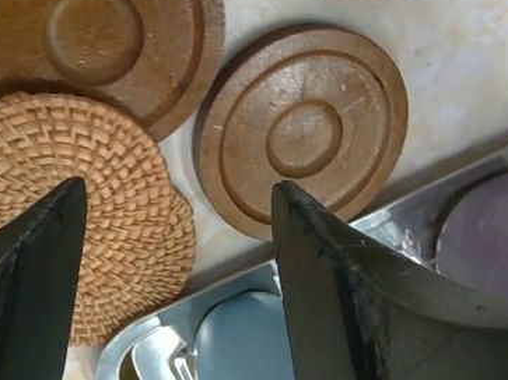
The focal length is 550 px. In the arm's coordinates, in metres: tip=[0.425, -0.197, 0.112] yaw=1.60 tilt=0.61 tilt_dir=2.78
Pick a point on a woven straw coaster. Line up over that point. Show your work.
Woven straw coaster: pixel (21, 144)
Going straight down, the gripper lands at: (132, 114)
Gap right in the picture ≈ -0.044 m
Gap up in the picture ≈ -0.008 m
Picture right, in the arm's axes = (cos(yaw), sin(yaw)) = (cos(1.60), sin(1.60)) = (-0.029, 1.000)
Picture up, in the arm's axes = (-sin(yaw), cos(yaw)) = (-1.000, -0.029)
Move = gap right × picture right + gap up × picture up = -0.044 × (-0.029, 1.000) + (-0.008) × (-1.000, -0.029) = (0.009, -0.044) m
New position = tip + move = (0.425, -0.197) + (0.009, -0.044) = (0.434, -0.241) m
Distance to move = √(0.009² + (-0.044)²) = 0.045 m
Already lined up (within 0.02 m)? 0.045 ≥ 0.02, so no
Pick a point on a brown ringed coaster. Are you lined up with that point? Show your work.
Brown ringed coaster: pixel (307, 109)
Going straight down, the gripper lands at: (132, 114)
Gap right in the picture ≈ 0.085 m
Gap up in the picture ≈ -0.009 m
Picture right, in the arm's axes = (cos(yaw), sin(yaw)) = (cos(1.60), sin(1.60)) = (-0.029, 1.000)
Picture up, in the arm's axes = (-sin(yaw), cos(yaw)) = (-1.000, -0.029)
Move = gap right × picture right + gap up × picture up = 0.085 × (-0.029, 1.000) + (-0.009) × (-1.000, -0.029) = (0.007, 0.085) m
New position = tip + move = (0.425, -0.197) + (0.007, 0.085) = (0.432, -0.112) m
Distance to move = √(0.007² + 0.085²) = 0.085 m
Lined up (within 0.02 m)? 0.085 ≥ 0.02, so no
